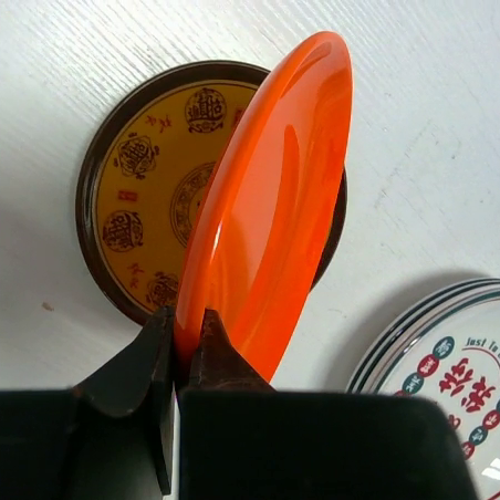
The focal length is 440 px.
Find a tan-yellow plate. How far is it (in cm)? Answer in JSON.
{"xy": [142, 188], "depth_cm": 22.9}
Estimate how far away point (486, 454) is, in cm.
34.7
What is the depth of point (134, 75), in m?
0.21
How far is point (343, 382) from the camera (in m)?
0.31
